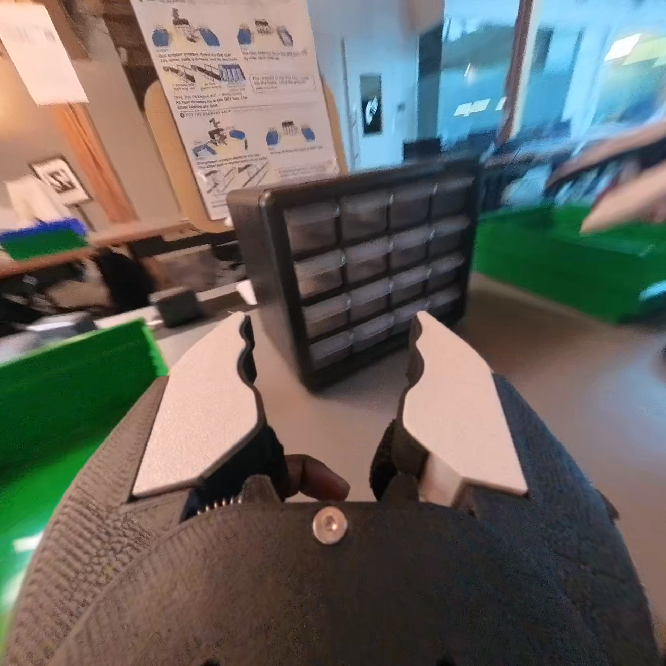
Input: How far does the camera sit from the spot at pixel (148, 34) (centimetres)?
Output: Roughly 42.7 centimetres
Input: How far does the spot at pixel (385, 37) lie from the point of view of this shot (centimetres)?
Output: Roughly 432.6 centimetres
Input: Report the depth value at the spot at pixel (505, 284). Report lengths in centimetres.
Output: Roughly 50.8 centimetres
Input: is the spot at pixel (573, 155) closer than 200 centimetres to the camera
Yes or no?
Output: No
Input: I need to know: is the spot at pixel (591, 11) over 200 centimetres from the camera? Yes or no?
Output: Yes
